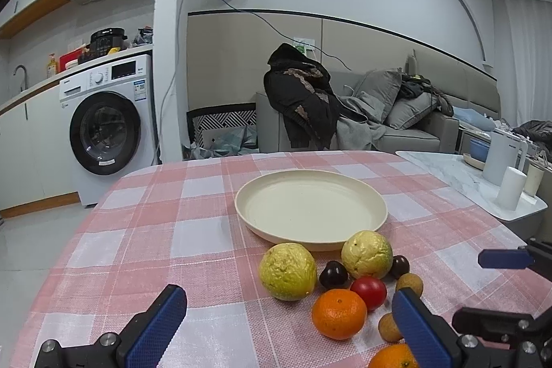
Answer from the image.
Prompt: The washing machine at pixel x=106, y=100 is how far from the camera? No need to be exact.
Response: ~93 centimeters

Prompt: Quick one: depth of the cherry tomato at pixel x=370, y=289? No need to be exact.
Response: ~19 centimeters

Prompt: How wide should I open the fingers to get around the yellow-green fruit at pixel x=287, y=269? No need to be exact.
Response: ~5 centimeters

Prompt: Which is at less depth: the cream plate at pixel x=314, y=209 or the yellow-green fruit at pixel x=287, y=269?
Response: the yellow-green fruit

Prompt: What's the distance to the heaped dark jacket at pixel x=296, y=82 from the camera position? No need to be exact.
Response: ~105 centimeters

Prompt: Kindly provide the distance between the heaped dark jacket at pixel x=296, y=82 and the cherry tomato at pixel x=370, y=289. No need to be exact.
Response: ~111 centimeters

